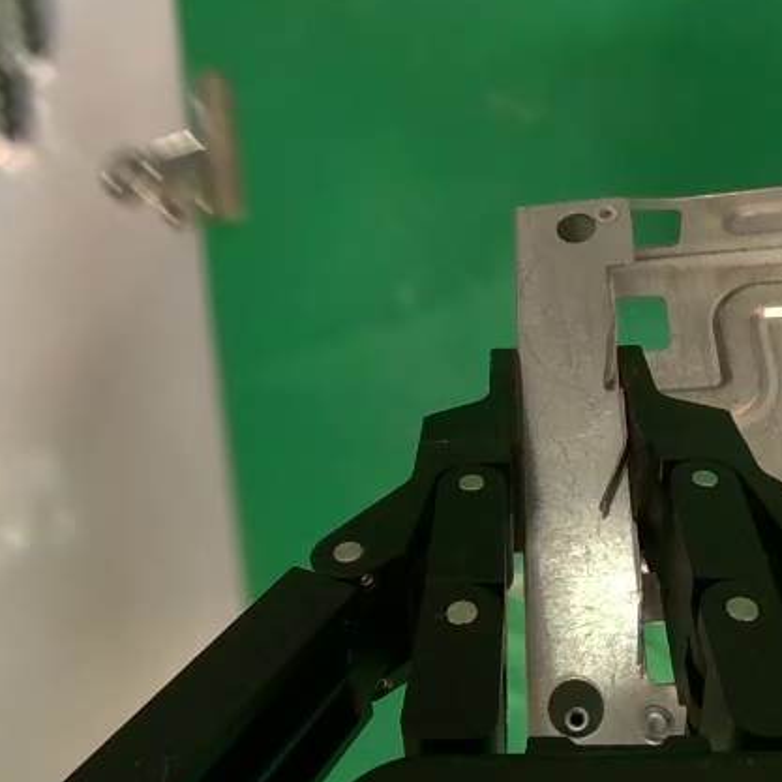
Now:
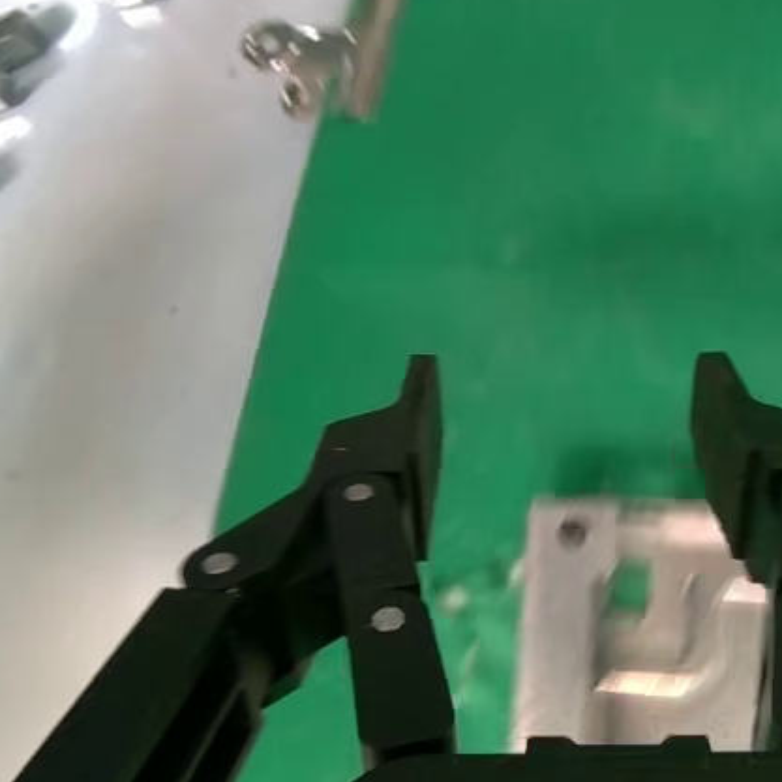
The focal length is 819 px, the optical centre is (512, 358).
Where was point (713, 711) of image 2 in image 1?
hidden
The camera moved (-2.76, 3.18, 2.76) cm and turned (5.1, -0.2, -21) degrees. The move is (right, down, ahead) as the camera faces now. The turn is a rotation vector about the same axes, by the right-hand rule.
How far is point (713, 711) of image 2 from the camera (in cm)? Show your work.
In image 1: hidden, so can't triangulate
Estimated depth ≈ 22.0 cm
